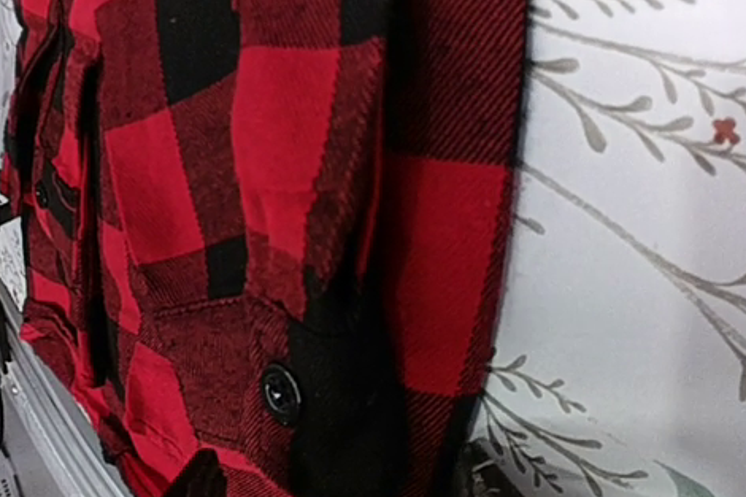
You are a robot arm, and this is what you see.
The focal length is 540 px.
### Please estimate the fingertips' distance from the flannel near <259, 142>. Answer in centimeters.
My estimate: 6 centimeters.

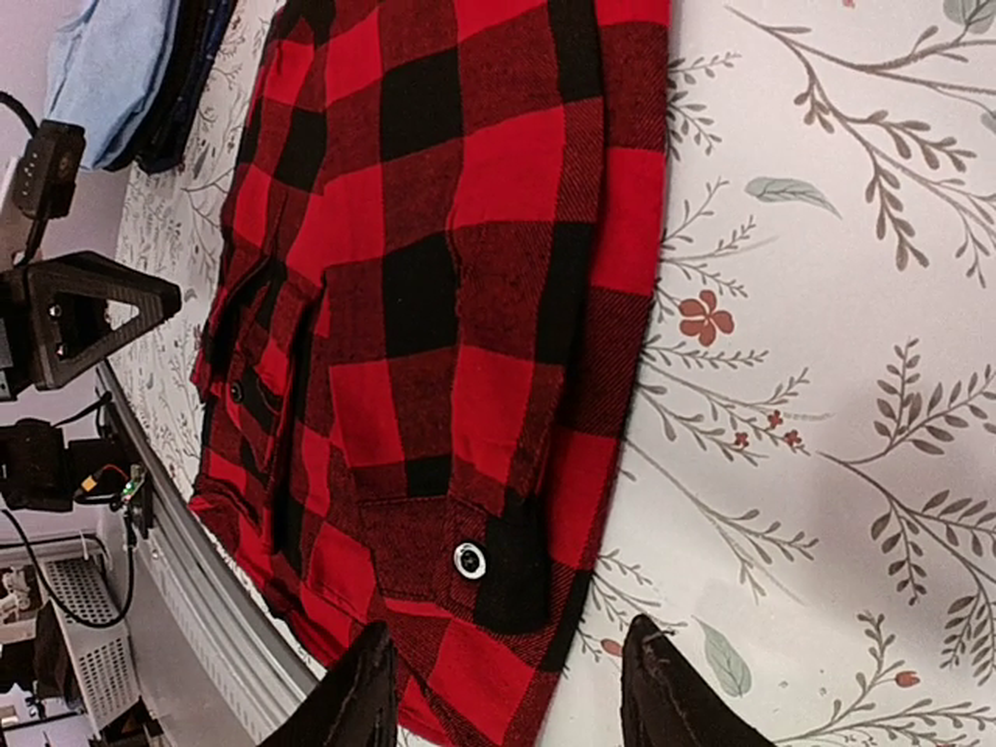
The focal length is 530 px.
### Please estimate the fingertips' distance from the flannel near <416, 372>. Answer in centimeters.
My estimate: 10 centimeters.

